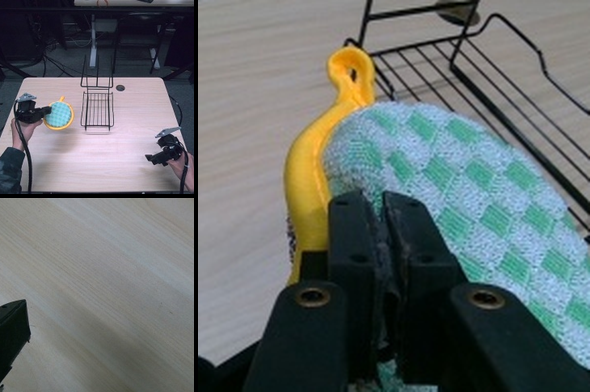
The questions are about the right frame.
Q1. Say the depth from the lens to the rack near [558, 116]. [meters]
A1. 0.406 m.

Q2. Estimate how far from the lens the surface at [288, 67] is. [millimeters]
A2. 356 mm.

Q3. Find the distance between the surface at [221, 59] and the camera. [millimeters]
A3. 342 mm.

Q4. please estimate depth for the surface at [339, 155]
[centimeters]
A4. 13.8 cm.

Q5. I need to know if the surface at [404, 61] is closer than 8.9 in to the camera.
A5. No.

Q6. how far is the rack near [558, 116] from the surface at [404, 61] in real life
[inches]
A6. 5.6 in.

